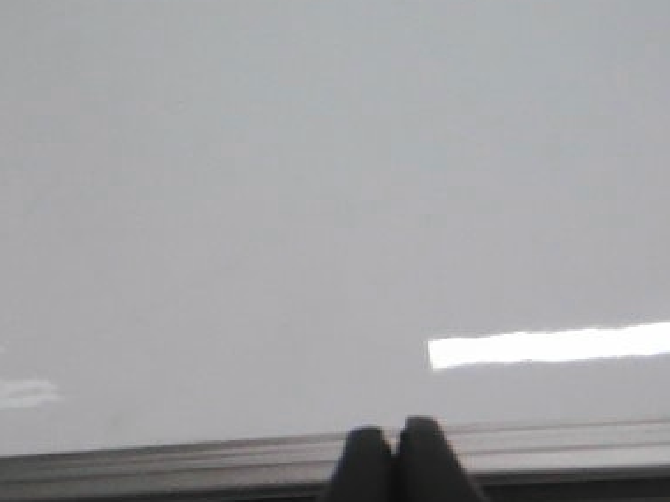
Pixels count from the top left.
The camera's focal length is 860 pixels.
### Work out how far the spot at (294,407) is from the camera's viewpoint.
The depth is 33.1 cm.

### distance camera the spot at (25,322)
Maybe 36.0 cm.

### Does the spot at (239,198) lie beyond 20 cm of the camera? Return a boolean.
True

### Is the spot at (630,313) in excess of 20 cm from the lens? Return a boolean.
True

